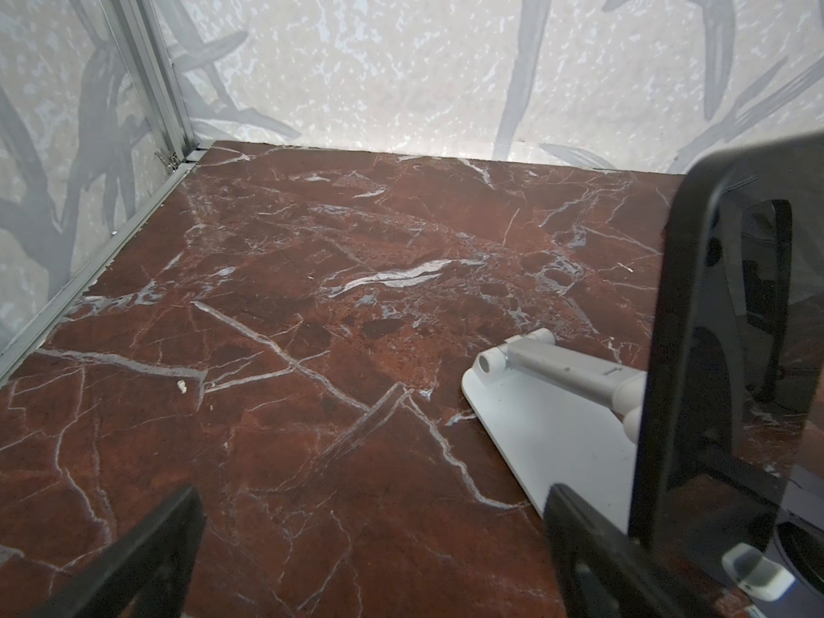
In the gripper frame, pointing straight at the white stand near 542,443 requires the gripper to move down.
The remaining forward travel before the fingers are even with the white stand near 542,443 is 6 cm.
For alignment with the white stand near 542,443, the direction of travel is right.
